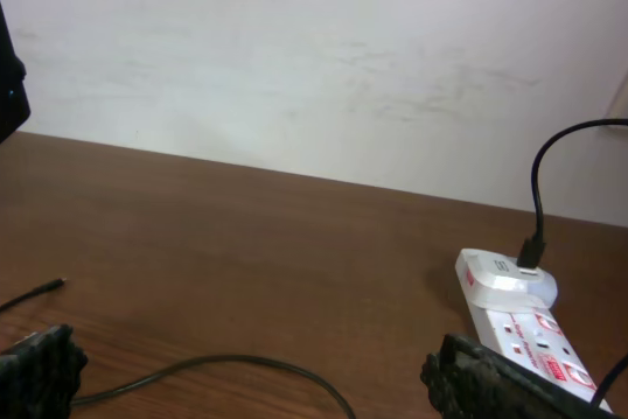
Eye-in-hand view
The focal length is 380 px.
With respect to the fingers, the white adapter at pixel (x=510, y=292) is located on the right.
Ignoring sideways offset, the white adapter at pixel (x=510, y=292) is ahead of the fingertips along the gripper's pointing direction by 198 mm.
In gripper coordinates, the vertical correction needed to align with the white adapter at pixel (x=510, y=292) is 131 mm down.
